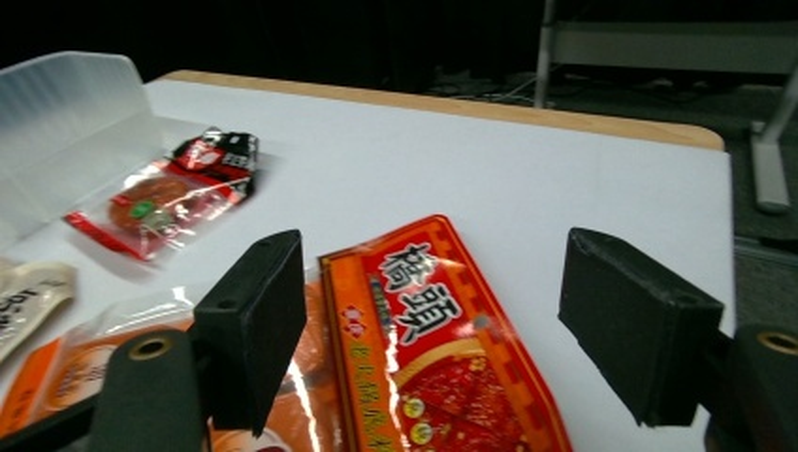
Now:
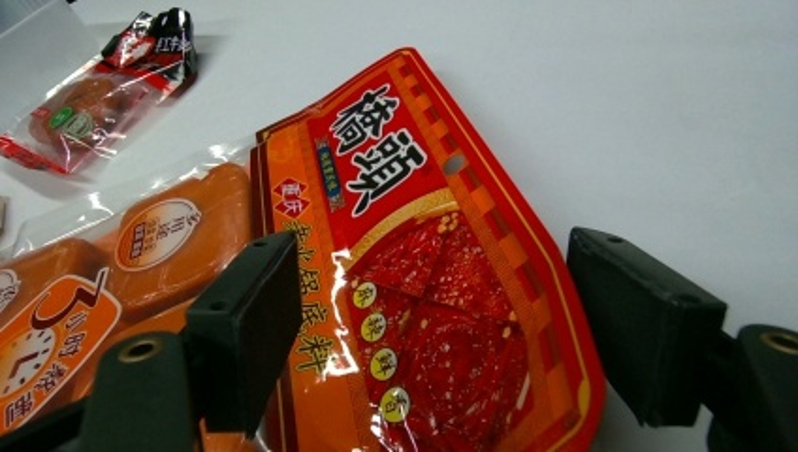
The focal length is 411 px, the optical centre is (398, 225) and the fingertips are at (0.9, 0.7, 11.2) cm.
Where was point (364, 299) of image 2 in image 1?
[413, 411]
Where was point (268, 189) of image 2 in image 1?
[335, 311]
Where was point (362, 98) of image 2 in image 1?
[407, 249]
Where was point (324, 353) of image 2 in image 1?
[386, 449]
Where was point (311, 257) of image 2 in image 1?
[372, 372]
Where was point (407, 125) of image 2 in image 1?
[444, 281]
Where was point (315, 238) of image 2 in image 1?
[373, 357]
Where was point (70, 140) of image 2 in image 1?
[147, 230]
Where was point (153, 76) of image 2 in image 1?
[223, 187]
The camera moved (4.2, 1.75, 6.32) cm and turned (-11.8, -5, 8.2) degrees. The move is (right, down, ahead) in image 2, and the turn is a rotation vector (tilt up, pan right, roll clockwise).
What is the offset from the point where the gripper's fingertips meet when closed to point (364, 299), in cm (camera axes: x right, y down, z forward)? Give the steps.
In image 1: (413, 411)
Lens distortion: small
With the camera's turn undone = (413, 411) rotated by (11.8, 5, -8.2) degrees = (466, 312)
Shift in x = 466 - 364 = 102 px
Pixels from centre = 466 - 398 = 68 px
Depth = (focal length × move right - pixels from centre × move ahead) / shift = (411 × 4.2 - 68 × 6.32) / 102 = (1726.2 - 429.76) / 102 = 1296.44 / 102 = 12.7 cm
Right of the camera = (x - centre x) × depth / focal length = (364 - 398) × 12.7 / 411 = -1.1 cm
Down from the camera = (y - centre y) × depth / focal length = (299 - 225) × 12.7 / 411 = 2.3 cm
Offset = (right, down, depth) - fingertips = (-1.1, 2.3, 12.7) - (0.9, 0.7, 11.2) = (-2.0, 1.6, 1.5) cm
Would closing now pinch that exact spot? no
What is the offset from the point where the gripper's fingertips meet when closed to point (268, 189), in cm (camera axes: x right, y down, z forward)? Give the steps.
In image 1: (335, 311)
Lens distortion: small
With the camera's turn undone = (335, 311) rotated by (11.8, 5, -8.2) degrees = (379, 230)
Shift in x = 379 - 268 = 111 px
Pixels from centre = 379 - 398 = -19 px
Depth = (focal length × move right - pixels from centre × move ahead) / shift = (411 × 4.2 - (-19) × 6.32) / 111 = (1726.2 - (-120.08)) / 111 = 1846.28 / 111 = 16.6 cm
Right of the camera = (x - centre x) × depth / focal length = (268 - 398) × 16.6 / 411 = -5.3 cm
Down from the camera = (y - centre y) × depth / focal length = (189 - 225) × 16.6 / 411 = -1.5 cm
Offset = (right, down, depth) - fingertips = (-5.3, -1.5, 16.6) - (0.9, 0.7, 11.2) = (-6.2, -2.2, 5.4) cm
Would closing now pinch that exact spot? no
